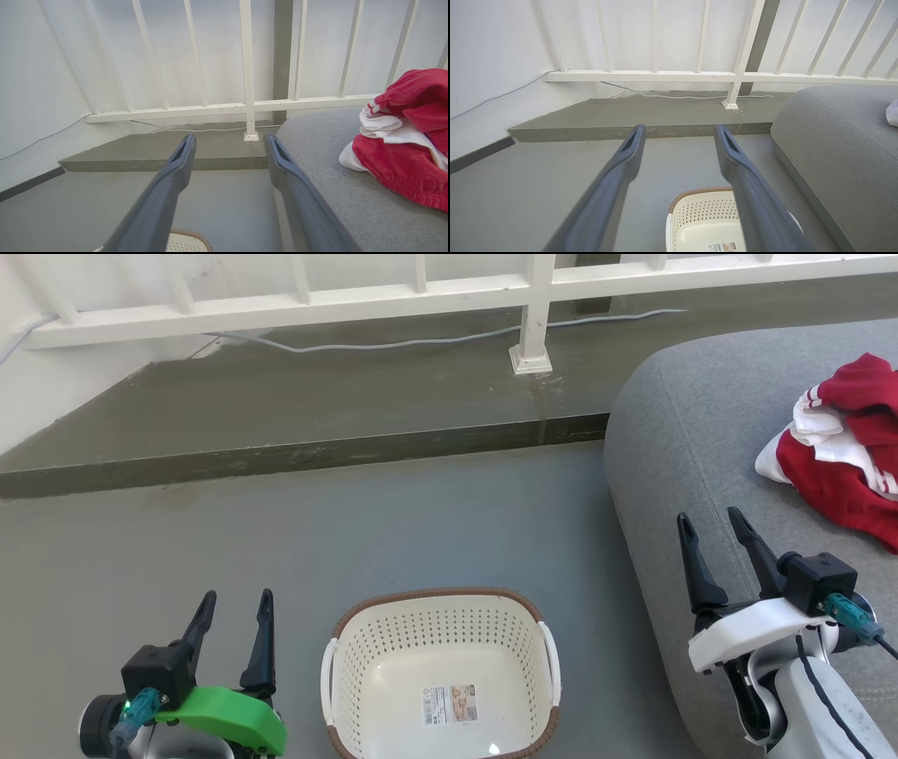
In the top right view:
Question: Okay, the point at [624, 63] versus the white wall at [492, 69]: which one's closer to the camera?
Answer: The white wall at [492, 69]

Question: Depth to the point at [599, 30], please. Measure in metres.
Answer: 0.762 metres

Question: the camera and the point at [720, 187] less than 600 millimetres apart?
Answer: Yes

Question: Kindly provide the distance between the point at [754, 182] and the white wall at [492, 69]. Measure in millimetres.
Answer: 811 millimetres

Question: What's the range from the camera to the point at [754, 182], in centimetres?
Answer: 6.6 centimetres

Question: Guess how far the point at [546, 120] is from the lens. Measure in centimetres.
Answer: 70.9 centimetres

